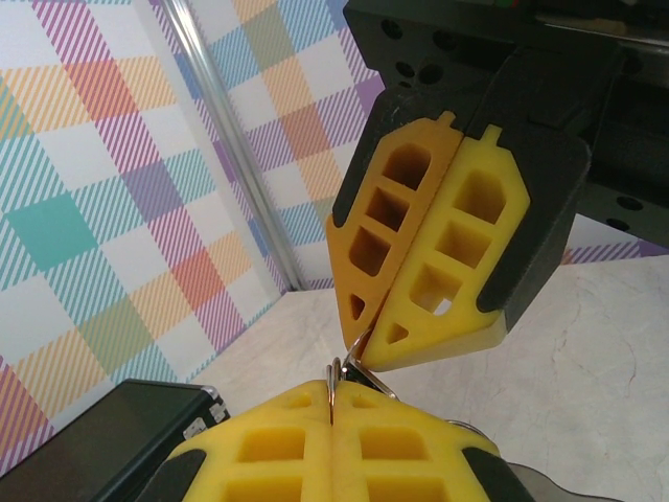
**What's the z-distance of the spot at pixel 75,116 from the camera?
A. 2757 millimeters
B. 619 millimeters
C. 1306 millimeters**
B

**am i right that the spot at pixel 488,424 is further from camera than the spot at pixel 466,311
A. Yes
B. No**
A

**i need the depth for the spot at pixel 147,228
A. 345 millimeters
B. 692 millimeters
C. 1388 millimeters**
B

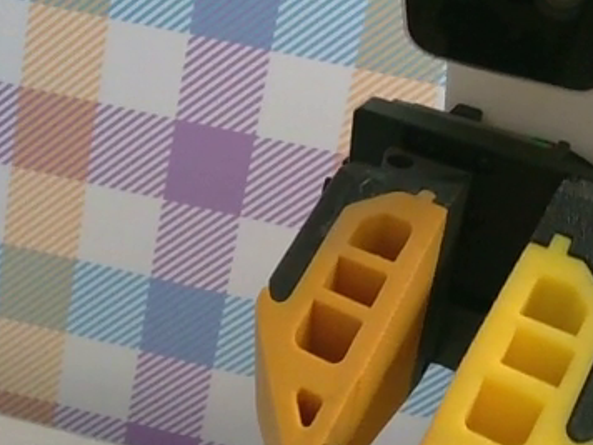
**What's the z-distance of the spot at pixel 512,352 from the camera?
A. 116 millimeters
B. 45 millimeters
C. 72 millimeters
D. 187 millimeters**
A

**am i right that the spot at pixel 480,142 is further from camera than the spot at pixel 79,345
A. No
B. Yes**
A

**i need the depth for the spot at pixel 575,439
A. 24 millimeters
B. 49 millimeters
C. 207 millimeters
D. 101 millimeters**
D

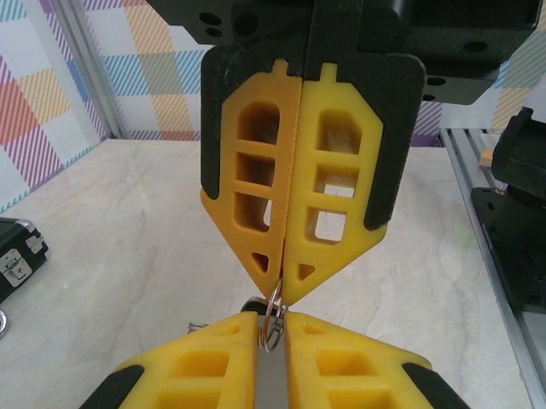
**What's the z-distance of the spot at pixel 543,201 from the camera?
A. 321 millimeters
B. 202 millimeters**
A

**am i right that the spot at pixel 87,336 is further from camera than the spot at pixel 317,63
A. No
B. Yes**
B

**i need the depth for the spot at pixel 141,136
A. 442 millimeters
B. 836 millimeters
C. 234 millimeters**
B

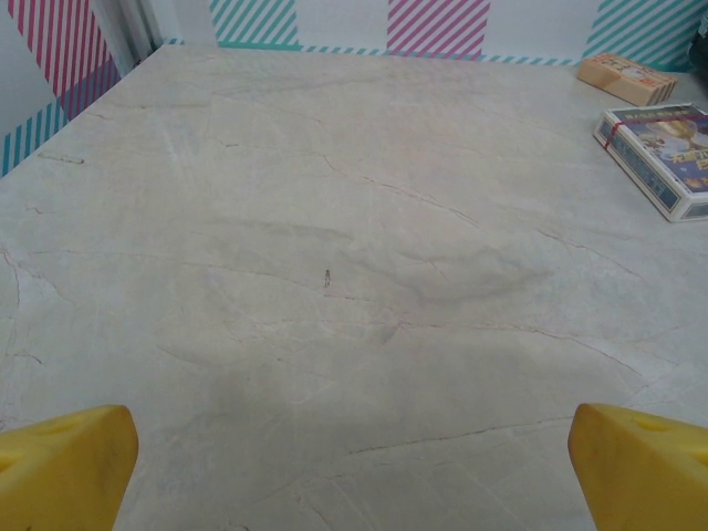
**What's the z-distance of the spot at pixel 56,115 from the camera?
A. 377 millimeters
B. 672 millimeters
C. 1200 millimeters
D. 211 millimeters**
A

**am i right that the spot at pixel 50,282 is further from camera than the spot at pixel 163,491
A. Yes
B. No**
A

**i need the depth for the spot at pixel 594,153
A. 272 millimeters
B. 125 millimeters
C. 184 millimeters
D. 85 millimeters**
A

